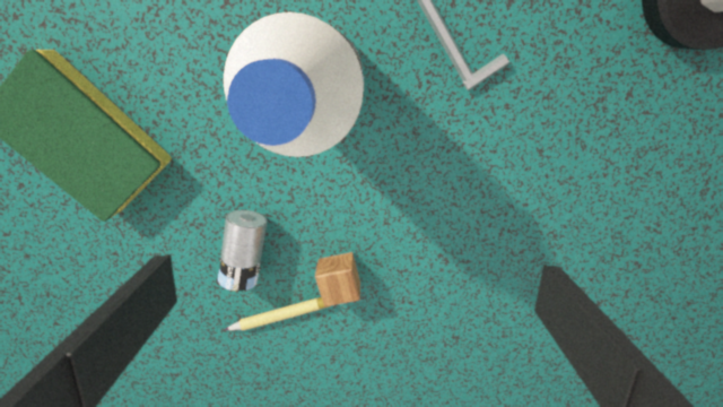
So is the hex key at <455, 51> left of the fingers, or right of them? right
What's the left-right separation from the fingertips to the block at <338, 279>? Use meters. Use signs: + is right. -0.019
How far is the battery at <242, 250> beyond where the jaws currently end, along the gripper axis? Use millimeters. 193
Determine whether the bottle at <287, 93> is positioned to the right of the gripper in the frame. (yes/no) No.
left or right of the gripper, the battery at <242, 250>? left
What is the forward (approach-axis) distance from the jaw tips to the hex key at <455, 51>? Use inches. 8.4
